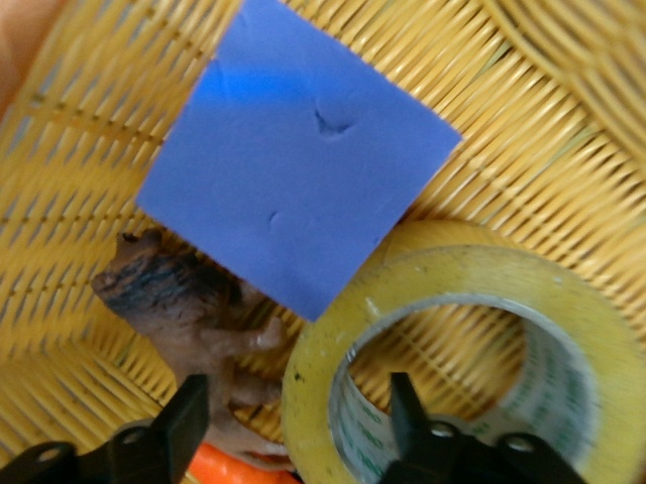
Measured from the fingertips in the gripper frame, the tape lies 0.9 cm right, 3.1 cm up and 4.1 cm back.
In the gripper's frame, the purple cube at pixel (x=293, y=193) sits relative to its pointing line, up or down, at 7.9 cm up.
